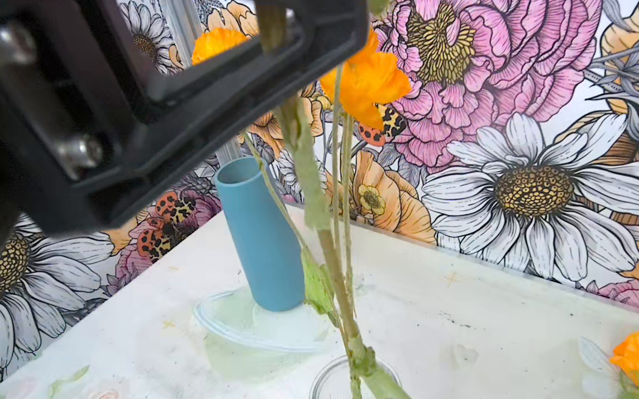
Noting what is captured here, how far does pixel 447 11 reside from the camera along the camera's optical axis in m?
0.49

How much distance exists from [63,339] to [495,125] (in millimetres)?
726

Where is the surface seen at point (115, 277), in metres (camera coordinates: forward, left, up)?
(0.736, 0.380, -0.143)

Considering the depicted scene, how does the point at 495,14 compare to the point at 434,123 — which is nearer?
the point at 495,14

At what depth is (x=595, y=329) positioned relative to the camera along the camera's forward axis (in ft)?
1.50

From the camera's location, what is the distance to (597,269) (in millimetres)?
507

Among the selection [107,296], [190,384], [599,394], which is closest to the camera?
[599,394]

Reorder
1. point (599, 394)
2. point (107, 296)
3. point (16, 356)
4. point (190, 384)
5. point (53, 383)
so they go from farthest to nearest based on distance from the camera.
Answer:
point (107, 296) > point (16, 356) > point (53, 383) > point (190, 384) > point (599, 394)

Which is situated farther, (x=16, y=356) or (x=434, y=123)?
(x=16, y=356)

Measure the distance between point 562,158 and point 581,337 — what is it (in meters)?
0.23

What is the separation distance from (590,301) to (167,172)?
60.7 cm

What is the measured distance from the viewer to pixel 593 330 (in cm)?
45.8

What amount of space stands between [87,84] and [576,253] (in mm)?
618

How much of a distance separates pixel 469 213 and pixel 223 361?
43.9cm

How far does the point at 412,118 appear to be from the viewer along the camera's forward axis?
58.8cm

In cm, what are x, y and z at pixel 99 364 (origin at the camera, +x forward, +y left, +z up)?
(56.7, 32.6, -23.3)

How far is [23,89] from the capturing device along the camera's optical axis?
7.3cm

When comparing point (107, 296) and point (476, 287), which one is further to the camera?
point (107, 296)

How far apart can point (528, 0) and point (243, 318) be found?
543mm

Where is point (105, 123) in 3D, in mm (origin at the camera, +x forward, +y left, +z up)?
(85, 43, 14)

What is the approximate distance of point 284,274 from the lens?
1.823 feet

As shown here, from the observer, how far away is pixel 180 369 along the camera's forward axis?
0.53m

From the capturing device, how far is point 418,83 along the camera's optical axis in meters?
0.56
